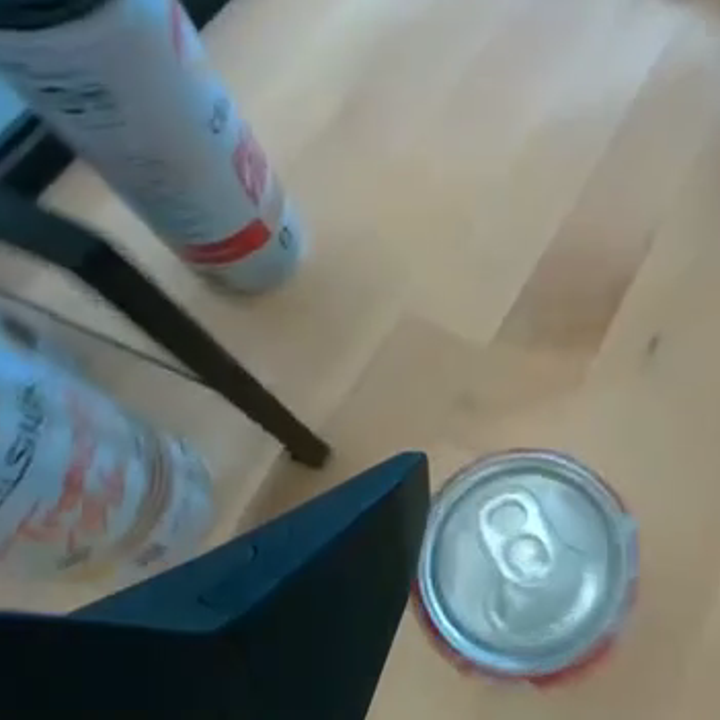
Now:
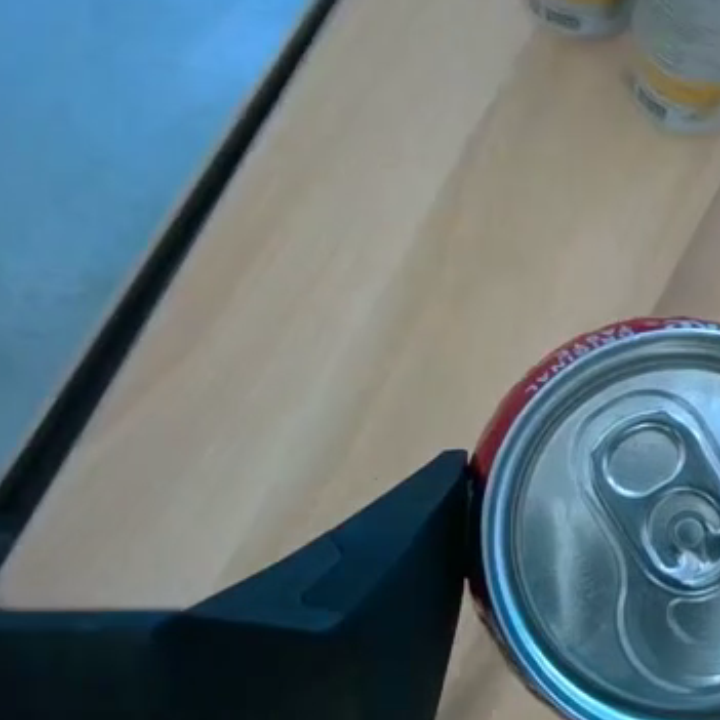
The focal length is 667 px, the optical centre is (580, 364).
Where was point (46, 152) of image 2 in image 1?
out of view
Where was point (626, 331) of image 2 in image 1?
moved
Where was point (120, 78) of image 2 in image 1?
out of view
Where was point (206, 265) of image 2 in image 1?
out of view
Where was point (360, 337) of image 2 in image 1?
out of view
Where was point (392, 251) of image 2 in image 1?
out of view
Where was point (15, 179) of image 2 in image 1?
out of view
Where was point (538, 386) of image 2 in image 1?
moved
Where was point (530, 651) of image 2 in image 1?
moved
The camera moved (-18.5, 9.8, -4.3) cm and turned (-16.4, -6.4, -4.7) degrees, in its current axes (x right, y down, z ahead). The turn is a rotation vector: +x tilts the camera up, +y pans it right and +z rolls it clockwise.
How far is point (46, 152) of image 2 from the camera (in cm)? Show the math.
Same point in image 1: out of view, so can't triangulate
Depth ~ 122.2 cm
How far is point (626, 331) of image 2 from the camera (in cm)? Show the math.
Same point in image 1: it moved, so can't triangulate
Depth ~ 9.1 cm
